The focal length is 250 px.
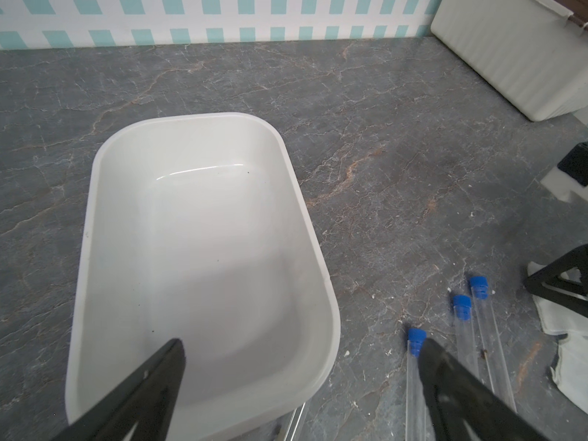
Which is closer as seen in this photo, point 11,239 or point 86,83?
point 11,239

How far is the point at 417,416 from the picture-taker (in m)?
0.207

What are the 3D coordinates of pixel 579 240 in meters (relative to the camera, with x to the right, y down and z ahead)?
(0.378, 0.025, 0.319)

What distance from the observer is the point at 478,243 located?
296 mm

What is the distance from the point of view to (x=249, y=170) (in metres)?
0.294

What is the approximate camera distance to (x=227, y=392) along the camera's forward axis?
0.196 m

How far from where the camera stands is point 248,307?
8.96 inches

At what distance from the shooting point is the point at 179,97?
0.347 m

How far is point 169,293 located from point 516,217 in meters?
0.427

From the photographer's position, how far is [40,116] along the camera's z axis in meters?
0.301

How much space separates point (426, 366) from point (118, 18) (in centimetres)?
56.5

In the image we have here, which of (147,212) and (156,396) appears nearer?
(156,396)

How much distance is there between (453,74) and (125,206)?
1.942 ft

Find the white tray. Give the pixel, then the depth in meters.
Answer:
(205, 118), 0.241 meters

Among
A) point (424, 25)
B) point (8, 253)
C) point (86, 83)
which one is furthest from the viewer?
point (424, 25)

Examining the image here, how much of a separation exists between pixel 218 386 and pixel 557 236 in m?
0.435

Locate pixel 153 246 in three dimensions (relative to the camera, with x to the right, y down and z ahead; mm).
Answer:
(-134, 23, 238)

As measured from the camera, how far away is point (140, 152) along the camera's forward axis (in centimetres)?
23.4
